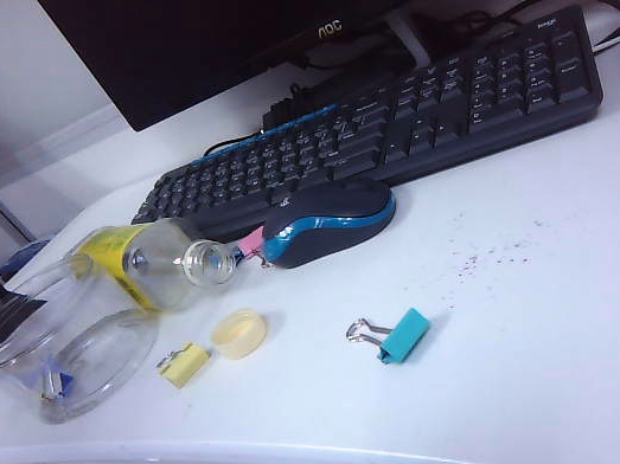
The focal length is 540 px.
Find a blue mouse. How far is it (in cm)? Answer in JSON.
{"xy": [326, 218], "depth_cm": 34.2}
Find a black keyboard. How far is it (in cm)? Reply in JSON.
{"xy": [519, 88], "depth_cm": 36.0}
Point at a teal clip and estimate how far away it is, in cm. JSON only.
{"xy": [395, 348], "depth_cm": 24.3}
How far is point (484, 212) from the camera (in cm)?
31.1
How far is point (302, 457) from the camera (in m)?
0.242
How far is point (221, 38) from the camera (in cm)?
49.9
